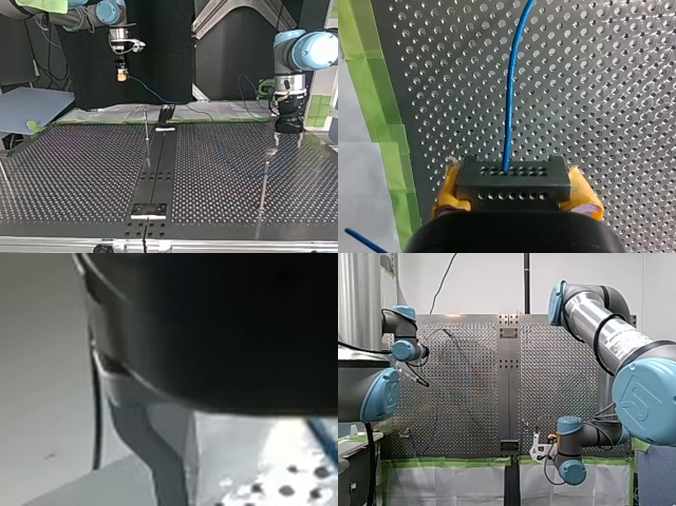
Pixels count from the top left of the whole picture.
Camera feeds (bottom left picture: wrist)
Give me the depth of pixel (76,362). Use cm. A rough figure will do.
approx. 175cm
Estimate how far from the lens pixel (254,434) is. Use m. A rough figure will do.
approx. 0.39m
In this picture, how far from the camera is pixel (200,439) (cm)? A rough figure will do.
approx. 40cm
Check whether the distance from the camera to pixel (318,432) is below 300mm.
no
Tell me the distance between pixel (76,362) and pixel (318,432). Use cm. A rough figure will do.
approx. 140cm
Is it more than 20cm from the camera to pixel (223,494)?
yes
